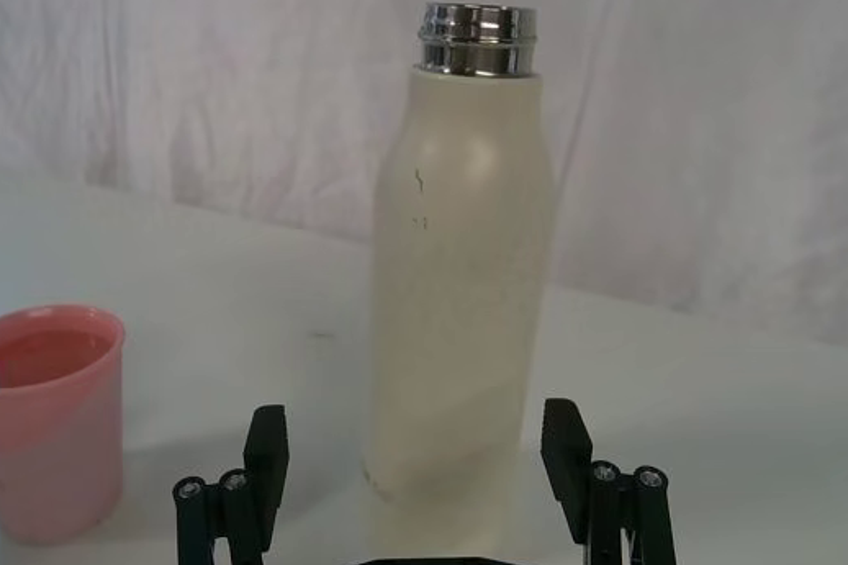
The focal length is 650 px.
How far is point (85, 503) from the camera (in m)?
0.274
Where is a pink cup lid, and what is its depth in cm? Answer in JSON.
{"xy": [36, 420], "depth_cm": 24.4}
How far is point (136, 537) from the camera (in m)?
0.277
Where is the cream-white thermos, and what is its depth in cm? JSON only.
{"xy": [457, 275], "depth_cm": 21.8}
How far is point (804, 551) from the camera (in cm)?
28.4
